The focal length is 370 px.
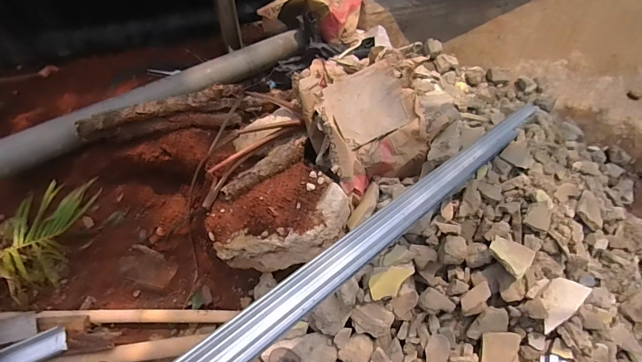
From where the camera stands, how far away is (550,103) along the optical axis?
1729mm

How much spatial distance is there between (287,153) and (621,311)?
119.9 centimetres

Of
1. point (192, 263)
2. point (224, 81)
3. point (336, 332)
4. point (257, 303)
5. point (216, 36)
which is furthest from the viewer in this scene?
point (216, 36)

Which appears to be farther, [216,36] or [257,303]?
[216,36]

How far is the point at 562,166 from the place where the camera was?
1.22 meters

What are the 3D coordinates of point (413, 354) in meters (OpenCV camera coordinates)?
(0.281, 0.529, 1.121)

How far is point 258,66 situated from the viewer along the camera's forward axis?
1519 millimetres

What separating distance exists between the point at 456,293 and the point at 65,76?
5.475 feet

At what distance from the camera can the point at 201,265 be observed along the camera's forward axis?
1.33 m

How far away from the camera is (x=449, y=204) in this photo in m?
1.13

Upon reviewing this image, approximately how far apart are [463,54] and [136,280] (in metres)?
1.79

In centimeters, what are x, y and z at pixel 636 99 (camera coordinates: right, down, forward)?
(155.5, -39.9, 180.9)

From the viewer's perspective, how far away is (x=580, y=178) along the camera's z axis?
1325 mm

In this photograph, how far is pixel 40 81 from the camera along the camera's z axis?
1.55 m

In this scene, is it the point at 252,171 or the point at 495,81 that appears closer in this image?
the point at 252,171

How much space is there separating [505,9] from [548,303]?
5.395ft

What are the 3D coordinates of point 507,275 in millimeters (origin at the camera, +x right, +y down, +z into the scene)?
(527, 267, 1038)

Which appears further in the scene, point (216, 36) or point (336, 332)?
point (216, 36)

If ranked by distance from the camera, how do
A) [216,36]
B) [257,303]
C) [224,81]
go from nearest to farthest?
1. [257,303]
2. [224,81]
3. [216,36]

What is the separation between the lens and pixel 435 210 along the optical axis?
3.770 ft

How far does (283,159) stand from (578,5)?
187.3cm

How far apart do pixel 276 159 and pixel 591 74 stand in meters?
1.73

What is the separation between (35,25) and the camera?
60.15 inches
